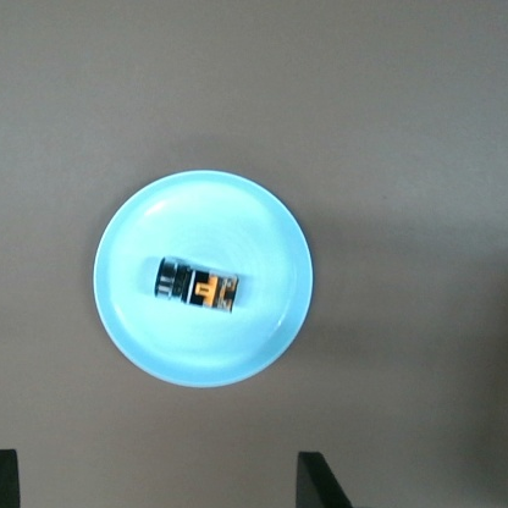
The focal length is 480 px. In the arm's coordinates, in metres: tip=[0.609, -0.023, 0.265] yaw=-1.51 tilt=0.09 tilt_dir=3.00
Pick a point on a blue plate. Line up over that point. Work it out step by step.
Blue plate: at (211, 219)
Where the gripper would land: (180, 317)
Gap right in the picture: about 0.028 m
Gap up in the picture: about 0.086 m
Picture right, in the arm's axes = (cos(yaw), sin(yaw)) = (cos(-1.51), sin(-1.51)) = (0.061, -0.998)
Picture up, in the arm's axes = (-sin(yaw), cos(yaw)) = (0.998, 0.061)
Move = gap right * picture right + gap up * picture up = 0.028 * (0.061, -0.998) + 0.086 * (0.998, 0.061) = (0.088, -0.023) m
Target = tip + move = (0.609, -0.023) + (0.088, -0.023) = (0.697, -0.046) m
Distance to move = sqrt(0.088^2 + (-0.023)^2) = 0.091 m
Already lined up (within 0.02 m)? 0.091 >= 0.02, so no
